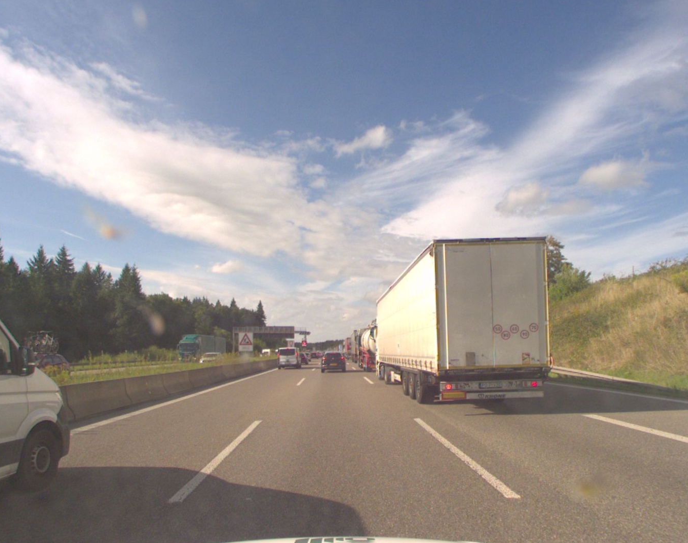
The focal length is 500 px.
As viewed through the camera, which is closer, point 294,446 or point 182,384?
point 294,446

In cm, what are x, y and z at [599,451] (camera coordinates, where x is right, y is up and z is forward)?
(371, -256, 701)

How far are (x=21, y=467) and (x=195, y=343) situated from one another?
64298mm

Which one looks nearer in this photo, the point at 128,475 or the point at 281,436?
the point at 128,475

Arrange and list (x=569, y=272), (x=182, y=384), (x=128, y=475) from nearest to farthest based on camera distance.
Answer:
(x=128, y=475), (x=182, y=384), (x=569, y=272)

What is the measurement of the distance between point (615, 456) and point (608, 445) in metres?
0.84

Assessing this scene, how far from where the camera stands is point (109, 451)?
737 centimetres

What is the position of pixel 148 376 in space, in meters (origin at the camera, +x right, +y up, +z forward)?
(-6.98, -3.70, 17.28)

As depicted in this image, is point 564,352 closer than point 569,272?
Yes

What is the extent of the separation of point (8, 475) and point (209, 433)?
4.53m

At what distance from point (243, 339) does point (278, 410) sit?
30367 millimetres

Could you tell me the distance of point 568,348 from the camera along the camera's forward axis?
30553mm

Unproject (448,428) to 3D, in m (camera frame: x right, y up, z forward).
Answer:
(2.02, -2.94, 9.19)

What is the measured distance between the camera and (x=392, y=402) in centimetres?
1399

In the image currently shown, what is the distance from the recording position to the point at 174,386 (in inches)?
778

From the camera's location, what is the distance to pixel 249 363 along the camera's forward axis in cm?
3831

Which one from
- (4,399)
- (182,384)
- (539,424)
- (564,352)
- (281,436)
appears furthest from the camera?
(564,352)

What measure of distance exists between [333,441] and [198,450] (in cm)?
223

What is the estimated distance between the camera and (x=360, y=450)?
728 cm

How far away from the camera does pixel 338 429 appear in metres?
9.25

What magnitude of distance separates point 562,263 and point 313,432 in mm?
51439

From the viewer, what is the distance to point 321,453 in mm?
7149

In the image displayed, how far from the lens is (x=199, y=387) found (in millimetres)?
22582
